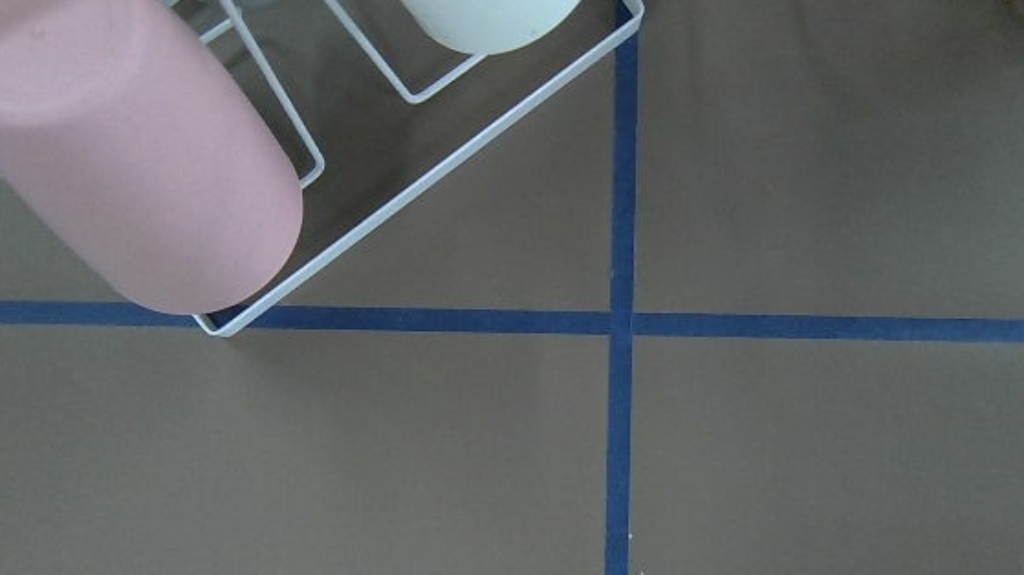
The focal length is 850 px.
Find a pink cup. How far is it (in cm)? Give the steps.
Pixel: (110, 119)
Edge pixels: (33, 209), (206, 50)
Apparent size = √((206 − 33)² + (209 − 50)²) = 235 px
Real size ≈ 6.5 cm
Distance from the camera = focal length × real size / apparent size = 850 × 6.5 / 235 = 23.5 cm
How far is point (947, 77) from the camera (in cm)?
36.1
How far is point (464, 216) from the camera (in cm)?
36.4
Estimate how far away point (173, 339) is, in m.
0.366
